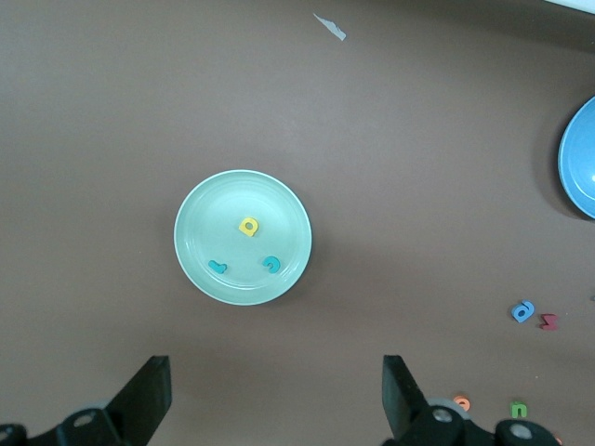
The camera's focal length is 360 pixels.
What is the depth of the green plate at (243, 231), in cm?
51.6
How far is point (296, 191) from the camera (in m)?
0.530
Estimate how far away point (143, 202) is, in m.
0.531
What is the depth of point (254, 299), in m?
0.531
